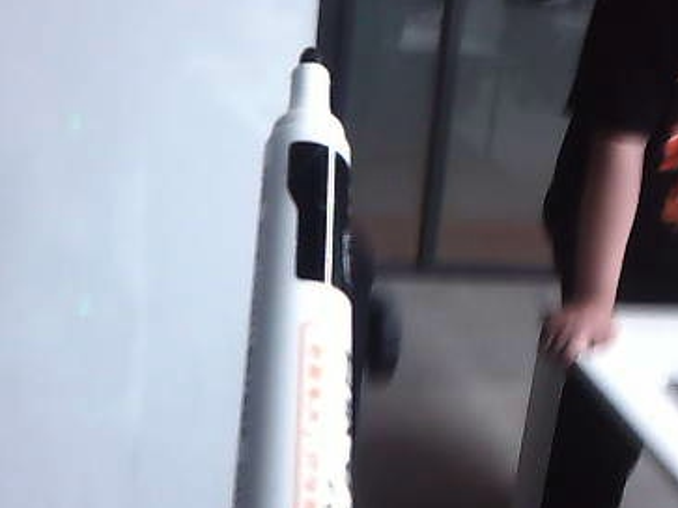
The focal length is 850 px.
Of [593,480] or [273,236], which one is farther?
[593,480]

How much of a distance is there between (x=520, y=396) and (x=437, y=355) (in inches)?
12.69

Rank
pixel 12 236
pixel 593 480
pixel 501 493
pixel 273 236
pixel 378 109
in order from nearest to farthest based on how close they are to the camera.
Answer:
pixel 273 236 → pixel 12 236 → pixel 593 480 → pixel 501 493 → pixel 378 109

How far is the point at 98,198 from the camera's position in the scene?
0.396 m

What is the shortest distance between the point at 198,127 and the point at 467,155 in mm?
2966

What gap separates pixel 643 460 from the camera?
7.615ft

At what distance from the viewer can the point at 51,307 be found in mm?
408

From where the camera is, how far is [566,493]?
1730 millimetres

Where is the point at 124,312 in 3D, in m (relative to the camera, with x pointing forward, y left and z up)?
(0.417, 0.104, -0.029)

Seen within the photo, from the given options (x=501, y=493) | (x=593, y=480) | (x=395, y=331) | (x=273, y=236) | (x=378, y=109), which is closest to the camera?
(x=273, y=236)

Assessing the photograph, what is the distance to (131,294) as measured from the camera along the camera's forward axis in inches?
16.33

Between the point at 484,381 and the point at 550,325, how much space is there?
4.627ft

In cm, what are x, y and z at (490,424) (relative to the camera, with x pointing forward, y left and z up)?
(243.3, -43.7, -49.3)

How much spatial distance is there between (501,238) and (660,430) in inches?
94.93

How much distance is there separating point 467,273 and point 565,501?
5.759 ft

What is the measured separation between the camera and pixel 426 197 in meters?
3.310

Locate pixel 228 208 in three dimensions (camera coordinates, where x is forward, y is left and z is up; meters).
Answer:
(0.411, 0.053, 0.022)

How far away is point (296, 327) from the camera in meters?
0.103

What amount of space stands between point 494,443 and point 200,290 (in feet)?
6.749

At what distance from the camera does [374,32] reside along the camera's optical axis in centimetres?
305.0

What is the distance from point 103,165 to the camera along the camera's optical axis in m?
0.392

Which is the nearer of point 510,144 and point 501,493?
point 501,493

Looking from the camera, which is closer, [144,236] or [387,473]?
[144,236]
